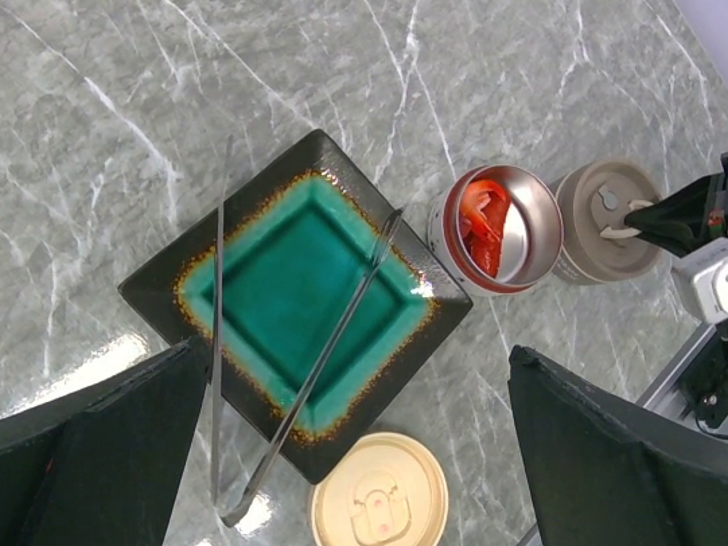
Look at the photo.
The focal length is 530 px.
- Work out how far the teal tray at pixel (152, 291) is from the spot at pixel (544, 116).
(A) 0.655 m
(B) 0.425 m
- (B) 0.425 m
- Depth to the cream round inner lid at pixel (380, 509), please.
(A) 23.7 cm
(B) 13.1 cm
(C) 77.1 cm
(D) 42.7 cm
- (D) 42.7 cm
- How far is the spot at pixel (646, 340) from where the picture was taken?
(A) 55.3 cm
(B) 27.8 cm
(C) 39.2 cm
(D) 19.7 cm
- (A) 55.3 cm
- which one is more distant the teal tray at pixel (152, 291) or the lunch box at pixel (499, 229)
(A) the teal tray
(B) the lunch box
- (B) the lunch box
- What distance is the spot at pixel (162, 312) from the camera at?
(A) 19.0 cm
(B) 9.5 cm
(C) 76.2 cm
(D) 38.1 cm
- (D) 38.1 cm
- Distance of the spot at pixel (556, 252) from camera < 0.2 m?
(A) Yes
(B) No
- (B) No
